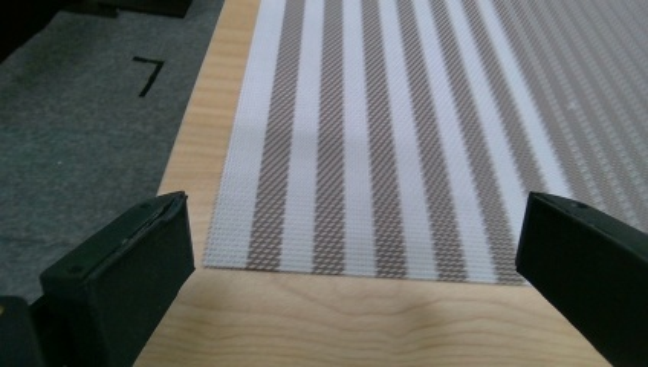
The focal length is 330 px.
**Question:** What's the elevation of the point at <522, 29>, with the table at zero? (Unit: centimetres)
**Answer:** About 0.0 centimetres

